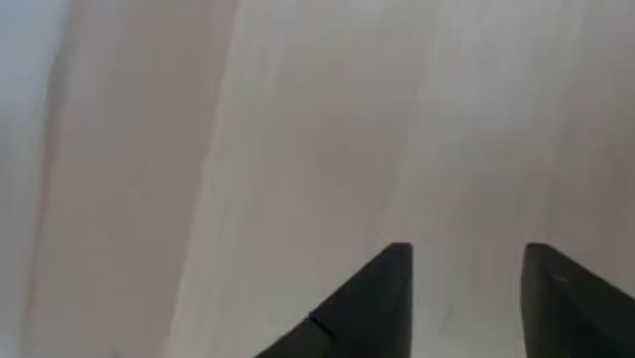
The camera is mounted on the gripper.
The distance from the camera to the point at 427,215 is 12.6 cm.
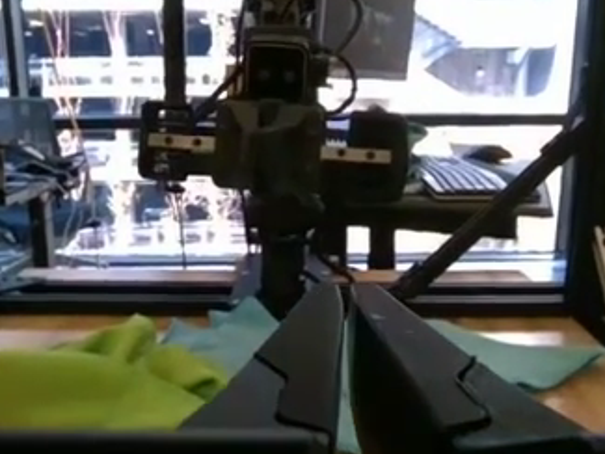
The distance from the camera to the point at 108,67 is 323.8 cm.
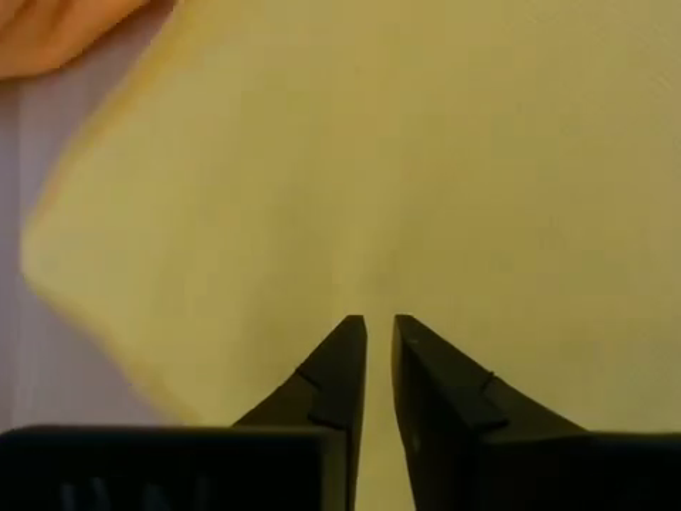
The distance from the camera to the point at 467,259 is 13.3 cm.
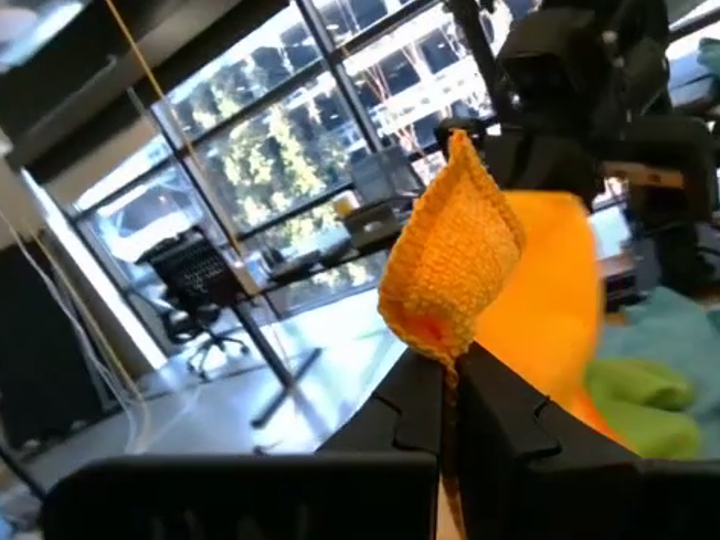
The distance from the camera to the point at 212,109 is 394.6 cm.
